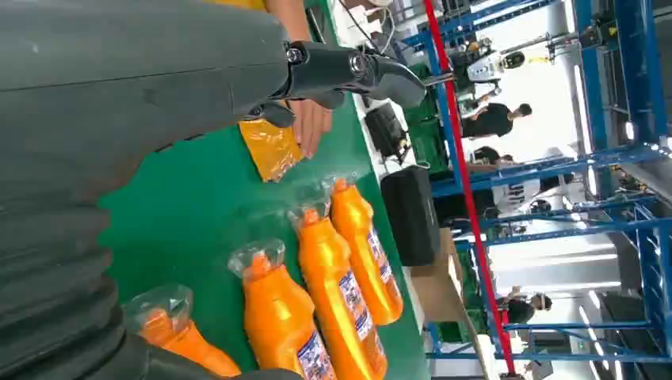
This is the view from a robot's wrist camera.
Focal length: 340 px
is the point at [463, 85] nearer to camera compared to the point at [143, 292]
no
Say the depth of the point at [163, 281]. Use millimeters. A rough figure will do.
approx. 298 mm
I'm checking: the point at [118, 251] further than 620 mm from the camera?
no
